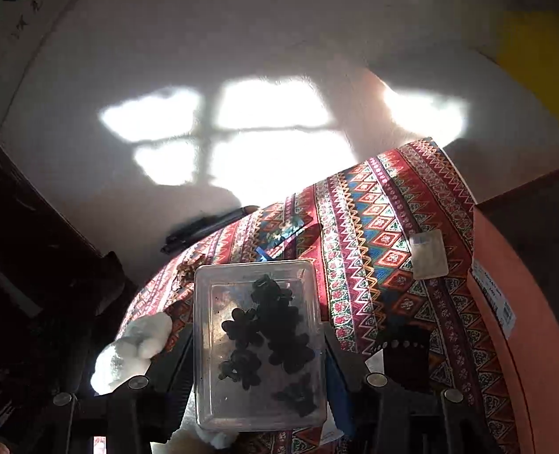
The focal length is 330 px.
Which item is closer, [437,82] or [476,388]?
[476,388]

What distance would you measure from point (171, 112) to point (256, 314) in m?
0.66

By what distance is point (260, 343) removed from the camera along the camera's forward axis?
86 millimetres

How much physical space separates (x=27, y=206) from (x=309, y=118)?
37.58 inches

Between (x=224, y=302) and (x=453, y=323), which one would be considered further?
(x=453, y=323)

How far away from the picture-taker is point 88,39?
491 mm

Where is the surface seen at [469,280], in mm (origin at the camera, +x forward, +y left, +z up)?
(267, -205, -50)

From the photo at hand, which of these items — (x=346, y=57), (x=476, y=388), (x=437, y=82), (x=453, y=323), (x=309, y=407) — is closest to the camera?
(x=309, y=407)

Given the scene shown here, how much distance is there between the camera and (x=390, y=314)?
1.007ft

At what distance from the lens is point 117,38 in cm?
50.1

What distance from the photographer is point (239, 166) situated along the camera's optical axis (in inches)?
27.85

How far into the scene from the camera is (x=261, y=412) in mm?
76

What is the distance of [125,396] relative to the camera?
5.7 cm

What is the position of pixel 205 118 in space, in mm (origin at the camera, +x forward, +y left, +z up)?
(635, 163, 252)

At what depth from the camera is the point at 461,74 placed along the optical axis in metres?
0.42

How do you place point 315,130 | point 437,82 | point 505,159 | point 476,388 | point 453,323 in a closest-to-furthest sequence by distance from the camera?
point 476,388 → point 453,323 → point 505,159 → point 437,82 → point 315,130

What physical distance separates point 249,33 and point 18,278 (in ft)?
3.87

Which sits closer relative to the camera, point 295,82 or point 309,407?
point 309,407

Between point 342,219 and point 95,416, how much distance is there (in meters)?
0.46

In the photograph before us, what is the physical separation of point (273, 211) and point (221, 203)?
0.666 feet

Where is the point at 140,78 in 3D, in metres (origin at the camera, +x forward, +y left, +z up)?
(0.568, 0.308, 0.354)

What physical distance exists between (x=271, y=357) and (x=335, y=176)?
55.4 centimetres

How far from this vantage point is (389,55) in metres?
0.53
